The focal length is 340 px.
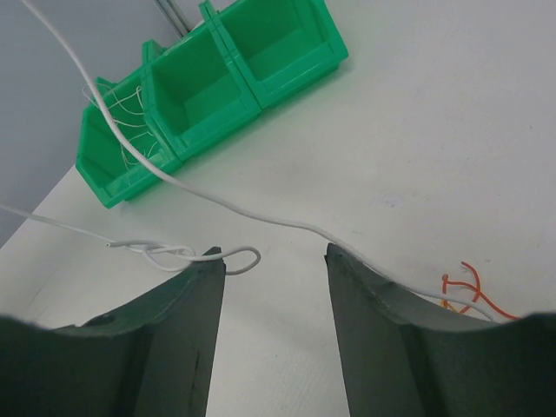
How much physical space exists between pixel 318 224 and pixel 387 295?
0.22 metres

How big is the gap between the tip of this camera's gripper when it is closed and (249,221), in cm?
20.2

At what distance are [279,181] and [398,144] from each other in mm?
124

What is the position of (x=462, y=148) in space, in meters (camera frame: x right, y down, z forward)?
(0.155, -0.055, 0.285)

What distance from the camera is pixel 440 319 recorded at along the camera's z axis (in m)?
0.07

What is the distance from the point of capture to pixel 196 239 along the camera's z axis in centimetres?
36.8

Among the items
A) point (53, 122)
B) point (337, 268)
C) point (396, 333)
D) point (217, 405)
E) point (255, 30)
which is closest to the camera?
point (396, 333)

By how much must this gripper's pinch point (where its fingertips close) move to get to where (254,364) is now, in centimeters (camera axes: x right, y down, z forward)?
(-1.7, 9.9, 11.1)

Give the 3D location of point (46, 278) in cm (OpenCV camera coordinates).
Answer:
(-31.8, 8.9, 45.9)

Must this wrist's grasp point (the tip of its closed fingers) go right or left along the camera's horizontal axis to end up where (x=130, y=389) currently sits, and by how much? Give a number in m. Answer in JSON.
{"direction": "left", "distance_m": 0.025}

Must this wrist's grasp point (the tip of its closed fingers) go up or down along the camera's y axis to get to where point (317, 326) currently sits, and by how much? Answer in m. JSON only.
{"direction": "down", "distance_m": 0.068}

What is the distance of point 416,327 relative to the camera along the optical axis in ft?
0.21

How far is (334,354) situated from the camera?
0.24 meters

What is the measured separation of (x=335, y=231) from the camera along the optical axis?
0.29 meters

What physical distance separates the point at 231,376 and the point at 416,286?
156 mm

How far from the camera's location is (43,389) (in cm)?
4.0

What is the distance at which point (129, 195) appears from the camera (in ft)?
1.46

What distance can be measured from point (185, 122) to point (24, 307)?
330 millimetres

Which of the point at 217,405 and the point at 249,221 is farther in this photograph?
the point at 249,221

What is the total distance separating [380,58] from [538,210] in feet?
0.85

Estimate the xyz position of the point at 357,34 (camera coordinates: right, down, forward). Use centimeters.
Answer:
(10.6, -24.3, 45.6)

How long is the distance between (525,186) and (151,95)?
422mm

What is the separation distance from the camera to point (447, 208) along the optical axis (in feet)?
0.86

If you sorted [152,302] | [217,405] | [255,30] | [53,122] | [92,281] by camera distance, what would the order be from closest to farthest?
[152,302] < [217,405] < [92,281] < [255,30] < [53,122]

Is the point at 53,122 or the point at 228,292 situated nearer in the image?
the point at 228,292

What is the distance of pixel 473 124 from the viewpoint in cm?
29.2

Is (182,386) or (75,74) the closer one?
(182,386)
